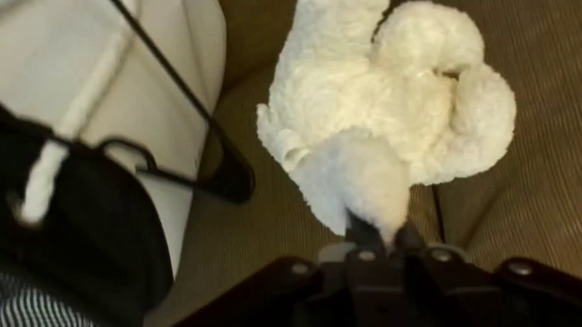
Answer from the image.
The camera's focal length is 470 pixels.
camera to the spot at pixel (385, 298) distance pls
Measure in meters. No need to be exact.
0.10m

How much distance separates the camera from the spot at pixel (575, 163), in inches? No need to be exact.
15in

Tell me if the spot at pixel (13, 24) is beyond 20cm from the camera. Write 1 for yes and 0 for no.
1

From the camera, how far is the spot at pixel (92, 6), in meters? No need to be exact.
0.45m

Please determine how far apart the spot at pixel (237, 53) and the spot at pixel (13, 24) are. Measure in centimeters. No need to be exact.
34cm

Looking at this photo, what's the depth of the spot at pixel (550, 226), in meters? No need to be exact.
0.38m

